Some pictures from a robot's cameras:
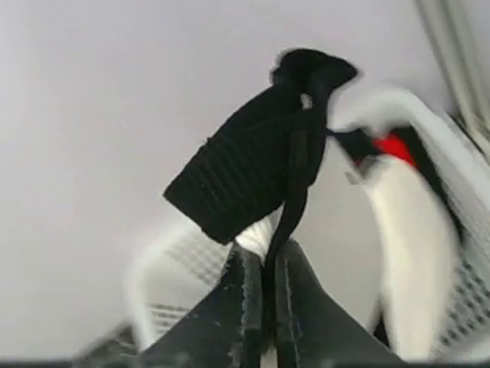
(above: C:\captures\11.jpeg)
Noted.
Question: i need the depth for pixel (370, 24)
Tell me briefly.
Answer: Its depth is about 56.6 centimetres.

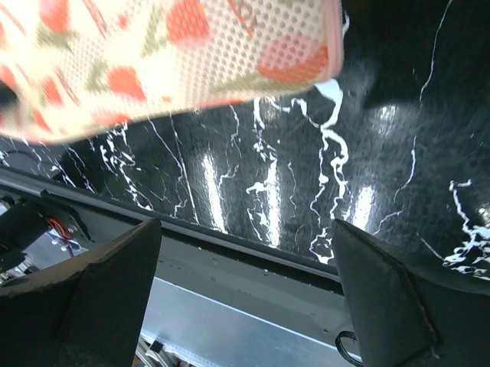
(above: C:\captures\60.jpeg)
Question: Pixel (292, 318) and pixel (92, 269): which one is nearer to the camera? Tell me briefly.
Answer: Should be pixel (92, 269).

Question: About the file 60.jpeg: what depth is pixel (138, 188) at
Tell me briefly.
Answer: I'd say 33.4 centimetres.

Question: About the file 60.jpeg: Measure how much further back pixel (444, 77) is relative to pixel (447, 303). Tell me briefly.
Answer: Roughly 8.6 centimetres.

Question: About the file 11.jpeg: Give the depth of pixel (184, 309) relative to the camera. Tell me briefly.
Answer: Around 66.3 centimetres.

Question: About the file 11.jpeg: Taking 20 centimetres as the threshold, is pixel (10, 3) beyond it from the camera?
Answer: yes

